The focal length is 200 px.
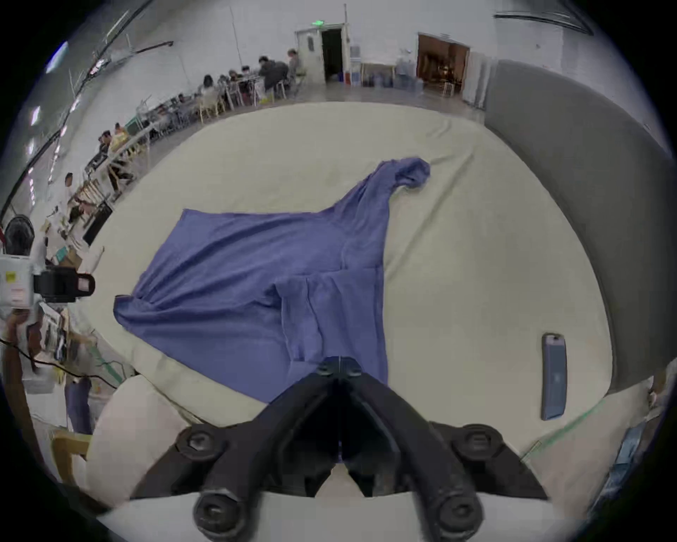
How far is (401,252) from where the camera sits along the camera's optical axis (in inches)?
12.38

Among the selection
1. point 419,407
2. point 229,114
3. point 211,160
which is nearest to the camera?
point 419,407

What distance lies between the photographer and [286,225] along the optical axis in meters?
0.36

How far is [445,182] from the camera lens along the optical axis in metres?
0.42

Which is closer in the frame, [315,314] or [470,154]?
[315,314]

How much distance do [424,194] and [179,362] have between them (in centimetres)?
56.3

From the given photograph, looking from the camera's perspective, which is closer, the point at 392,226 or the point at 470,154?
the point at 392,226

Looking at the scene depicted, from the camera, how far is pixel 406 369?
0.22 metres

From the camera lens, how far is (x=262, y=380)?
218mm

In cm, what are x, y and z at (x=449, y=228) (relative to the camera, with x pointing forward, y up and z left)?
(34.2, 8.2, -21.2)

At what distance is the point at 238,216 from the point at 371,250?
11.18 inches

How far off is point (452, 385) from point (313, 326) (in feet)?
0.66

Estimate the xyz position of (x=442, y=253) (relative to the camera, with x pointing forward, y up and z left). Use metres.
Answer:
(0.313, 0.030, -0.178)

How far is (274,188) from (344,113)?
2.231 feet

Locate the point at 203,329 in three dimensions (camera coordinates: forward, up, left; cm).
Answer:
(25.0, -8.7, 20.2)

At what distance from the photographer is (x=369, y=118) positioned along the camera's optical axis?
71.0cm

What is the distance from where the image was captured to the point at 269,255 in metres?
0.32

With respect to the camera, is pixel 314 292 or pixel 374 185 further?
pixel 374 185

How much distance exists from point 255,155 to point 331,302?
1.858 feet

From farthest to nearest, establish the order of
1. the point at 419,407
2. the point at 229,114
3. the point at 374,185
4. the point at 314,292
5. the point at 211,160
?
the point at 229,114
the point at 211,160
the point at 374,185
the point at 314,292
the point at 419,407

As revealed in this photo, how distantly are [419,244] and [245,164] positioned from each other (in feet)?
1.76

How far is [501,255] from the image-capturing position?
306 mm

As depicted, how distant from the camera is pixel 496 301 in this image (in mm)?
261
